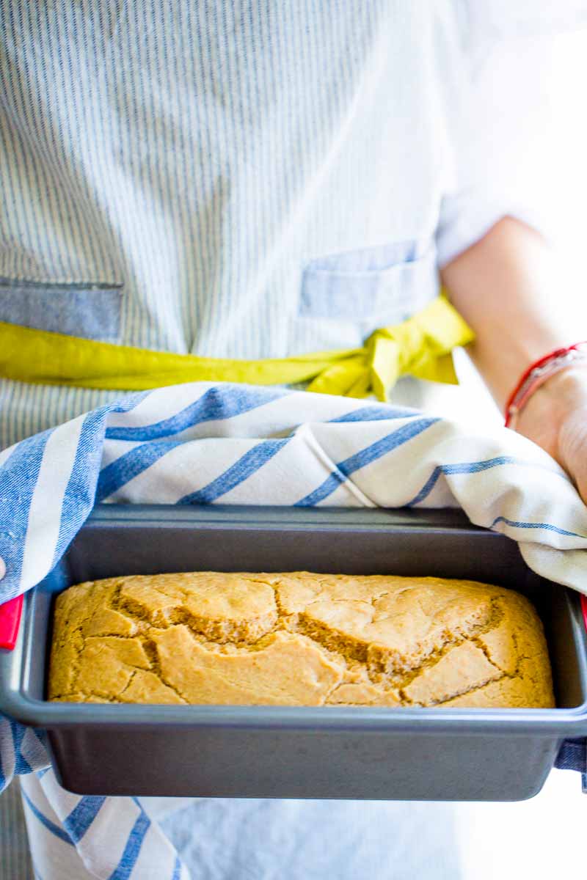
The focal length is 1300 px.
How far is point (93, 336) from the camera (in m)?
0.712
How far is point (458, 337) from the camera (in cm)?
81.5
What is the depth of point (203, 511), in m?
0.643
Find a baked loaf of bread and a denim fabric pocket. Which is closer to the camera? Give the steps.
Baked loaf of bread: pixel (299, 642), depth ≈ 60.9 cm
Denim fabric pocket: pixel (370, 284), depth ≈ 75.5 cm
Compare the depths: 60.9 < 75.5
Closer to the camera: baked loaf of bread
